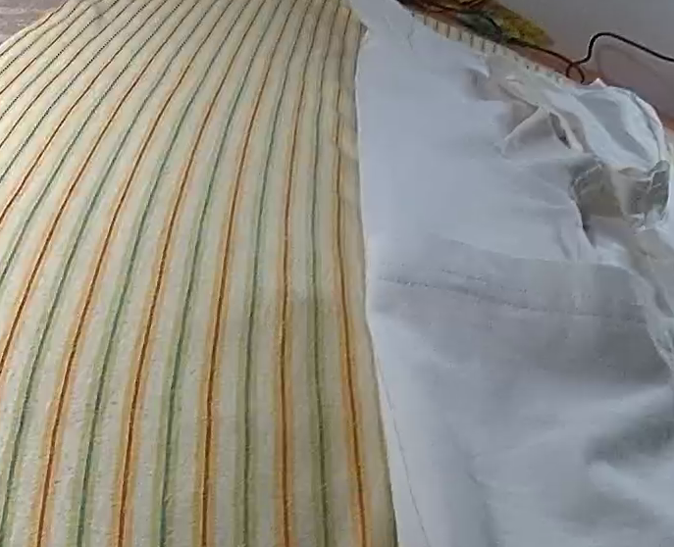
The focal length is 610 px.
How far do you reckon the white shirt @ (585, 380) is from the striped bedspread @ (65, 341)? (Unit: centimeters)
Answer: About 14.3 cm
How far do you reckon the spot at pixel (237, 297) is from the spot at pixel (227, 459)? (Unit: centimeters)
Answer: About 5.0 cm
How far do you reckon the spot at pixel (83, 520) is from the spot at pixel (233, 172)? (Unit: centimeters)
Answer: About 13.1 cm
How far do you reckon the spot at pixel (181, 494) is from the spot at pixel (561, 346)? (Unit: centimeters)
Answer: About 11.2 cm
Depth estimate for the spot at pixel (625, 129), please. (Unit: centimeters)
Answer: About 37.0 cm
